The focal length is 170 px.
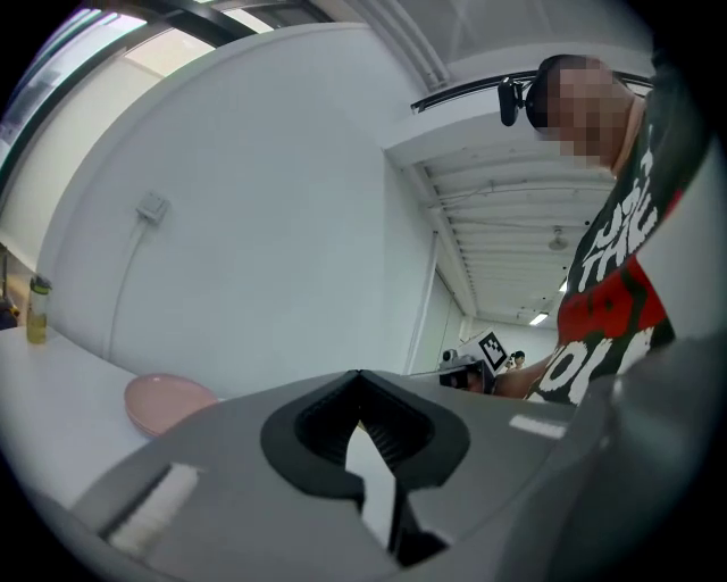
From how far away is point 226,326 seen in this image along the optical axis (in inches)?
20.23

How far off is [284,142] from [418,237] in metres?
1.332

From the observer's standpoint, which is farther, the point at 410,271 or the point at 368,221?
the point at 410,271

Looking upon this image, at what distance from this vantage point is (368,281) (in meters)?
1.058

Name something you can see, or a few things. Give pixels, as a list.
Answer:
- pink plates (166, 401)

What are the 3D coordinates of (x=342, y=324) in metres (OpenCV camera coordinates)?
(-0.093, 0.195, 0.923)

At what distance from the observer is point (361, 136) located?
91.0 cm

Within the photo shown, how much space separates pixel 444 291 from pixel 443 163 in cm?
207.8

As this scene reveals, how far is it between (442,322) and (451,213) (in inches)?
73.54

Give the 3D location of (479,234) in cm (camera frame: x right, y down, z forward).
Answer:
(150.4, -67.9, 183.6)

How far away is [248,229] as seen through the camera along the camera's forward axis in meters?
0.546

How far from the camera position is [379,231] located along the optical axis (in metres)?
1.104

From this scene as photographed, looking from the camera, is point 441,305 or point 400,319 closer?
point 400,319

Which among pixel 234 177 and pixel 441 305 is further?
pixel 441 305

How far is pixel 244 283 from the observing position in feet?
1.829

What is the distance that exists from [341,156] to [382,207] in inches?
16.97

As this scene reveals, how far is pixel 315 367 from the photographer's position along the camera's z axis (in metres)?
0.800

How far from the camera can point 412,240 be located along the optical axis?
1.469 m
